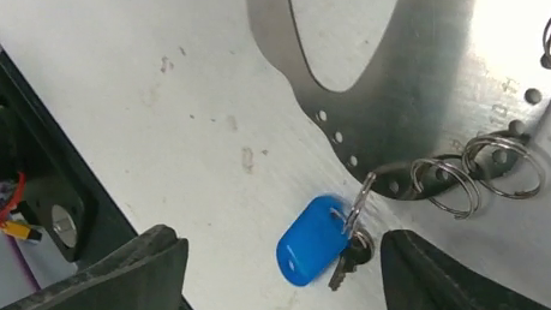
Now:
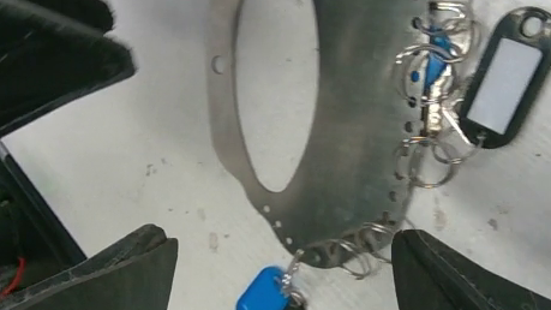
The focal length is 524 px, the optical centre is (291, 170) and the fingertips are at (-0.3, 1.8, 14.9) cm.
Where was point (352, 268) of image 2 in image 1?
[447, 202]
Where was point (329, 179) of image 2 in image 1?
[422, 71]
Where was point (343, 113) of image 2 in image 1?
out of view
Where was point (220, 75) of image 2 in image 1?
out of view
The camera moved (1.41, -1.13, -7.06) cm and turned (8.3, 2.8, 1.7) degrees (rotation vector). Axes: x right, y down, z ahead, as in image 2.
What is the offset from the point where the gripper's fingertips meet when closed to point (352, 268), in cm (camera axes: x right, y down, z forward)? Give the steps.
Same point in image 1: (447, 202)
Lens distortion: small
Corrected for the turn = (447, 202) rotated by (-8.3, -2.8, -1.7) degrees = (424, 274)
Disparity in x = 424 - 352 = 72 px
Pixels from centre = 424 - 291 = 133 px
Depth = (focal length × move right - pixels from centre × move ahead) / disparity = (524 × 1.41 - 133 × (-7.06)) / 72 = (738.84 - (-938.98)) / 72 = 1677.82 / 72 = 23.3 cm
Right of the camera = (x - centre x) × depth / focal length = (352 - 291) × 23.3 / 524 = 2.7 cm
Down from the camera = (y - centre y) × depth / focal length = (268 - 170) × 23.3 / 524 = 4.4 cm
From the fingertips = (right, down, depth) - fingertips = (2.7, 4.4, 23.3) - (-0.3, 1.8, 14.9) = (3.0, 2.6, 8.4) cm
Between the fingers? no
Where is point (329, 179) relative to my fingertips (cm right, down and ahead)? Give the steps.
Same point in image 1: (422, 71)
Lens distortion: small
Corrected for the turn = (422, 71) rotated by (-8.3, -2.8, -1.7) degrees = (391, 145)
Disparity in x = 391 - 329 = 62 px
Pixels from centre = 391 - 291 = 100 px
Depth = (focal length × move right - pixels from centre × move ahead) / disparity = (524 × 1.41 - 100 × (-7.06)) / 62 = (738.84 - (-706)) / 62 = 1444.84 / 62 = 23.3 cm
Right of the camera = (x - centre x) × depth / focal length = (329 - 291) × 23.3 / 524 = 1.7 cm
Down from the camera = (y - centre y) × depth / focal length = (179 - 170) × 23.3 / 524 = 0.4 cm
From the fingertips = (right, down, depth) - fingertips = (1.7, 0.4, 23.3) - (-0.3, 1.8, 14.9) = (2.0, -1.4, 8.4) cm
Between the fingers? no
